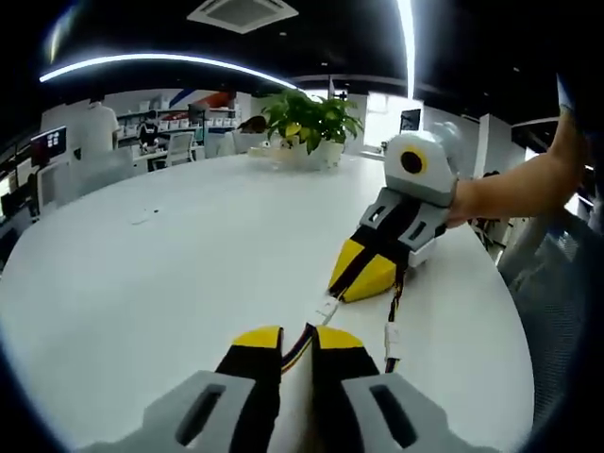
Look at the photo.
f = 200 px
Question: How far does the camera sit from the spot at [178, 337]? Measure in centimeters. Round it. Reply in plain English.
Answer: The distance from the camera to the spot at [178, 337] is 11 cm.

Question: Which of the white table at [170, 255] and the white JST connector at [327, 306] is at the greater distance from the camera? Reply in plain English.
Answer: Depth comparison of the white table at [170, 255] and the white JST connector at [327, 306]: the farther is the white table.

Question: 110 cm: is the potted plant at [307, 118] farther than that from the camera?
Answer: No

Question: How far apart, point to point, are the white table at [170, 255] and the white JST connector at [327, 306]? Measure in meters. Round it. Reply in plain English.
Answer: Measured in 3D, the distance from the white table at [170, 255] to the white JST connector at [327, 306] is 0.18 m.

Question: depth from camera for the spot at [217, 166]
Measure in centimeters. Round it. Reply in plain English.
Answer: The camera sees the spot at [217, 166] at a depth of 74 cm.

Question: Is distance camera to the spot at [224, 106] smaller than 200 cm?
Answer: No

